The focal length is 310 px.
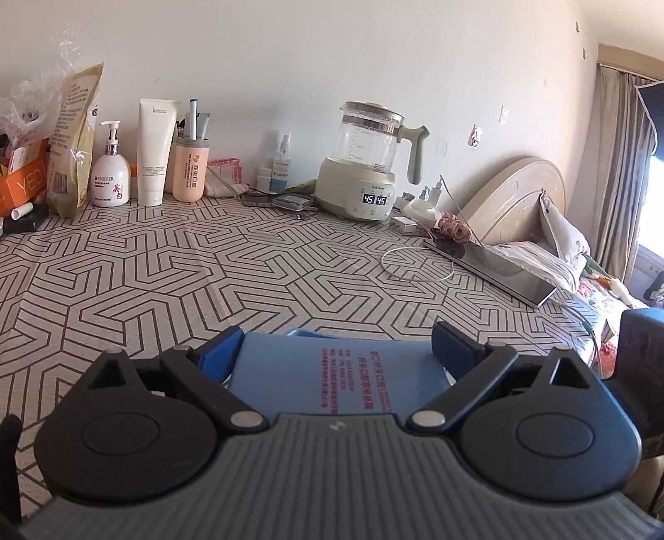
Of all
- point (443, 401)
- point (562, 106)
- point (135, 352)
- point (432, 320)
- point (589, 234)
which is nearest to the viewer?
point (443, 401)

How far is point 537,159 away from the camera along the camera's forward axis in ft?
4.142

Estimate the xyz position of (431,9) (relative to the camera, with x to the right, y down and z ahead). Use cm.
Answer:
(29.0, -75.1, 68.5)

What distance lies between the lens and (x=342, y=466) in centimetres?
4.4

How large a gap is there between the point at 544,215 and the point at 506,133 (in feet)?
1.923

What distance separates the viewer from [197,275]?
0.980ft

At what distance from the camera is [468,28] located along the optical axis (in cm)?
78.3

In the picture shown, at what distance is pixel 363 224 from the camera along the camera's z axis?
611 mm

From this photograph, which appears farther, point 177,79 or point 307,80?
point 307,80

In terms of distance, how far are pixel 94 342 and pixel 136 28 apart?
579mm

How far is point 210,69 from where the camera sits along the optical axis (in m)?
0.504

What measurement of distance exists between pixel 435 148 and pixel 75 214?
3.171 ft

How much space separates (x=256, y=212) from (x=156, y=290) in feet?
0.999

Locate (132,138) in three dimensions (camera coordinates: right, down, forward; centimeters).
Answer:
(-39.6, -22.8, 47.4)

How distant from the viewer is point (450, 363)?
0.393 feet

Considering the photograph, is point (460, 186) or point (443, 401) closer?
point (443, 401)

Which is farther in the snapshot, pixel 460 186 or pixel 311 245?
pixel 460 186

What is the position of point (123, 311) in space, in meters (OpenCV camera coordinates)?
(-0.181, 0.046, 0.215)

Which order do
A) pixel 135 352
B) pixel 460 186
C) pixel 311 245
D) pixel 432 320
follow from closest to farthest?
pixel 135 352 < pixel 432 320 < pixel 311 245 < pixel 460 186

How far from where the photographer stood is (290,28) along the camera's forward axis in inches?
21.36

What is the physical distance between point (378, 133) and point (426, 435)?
587 millimetres

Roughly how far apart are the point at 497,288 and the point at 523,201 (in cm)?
111.2

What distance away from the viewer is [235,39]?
0.498 meters
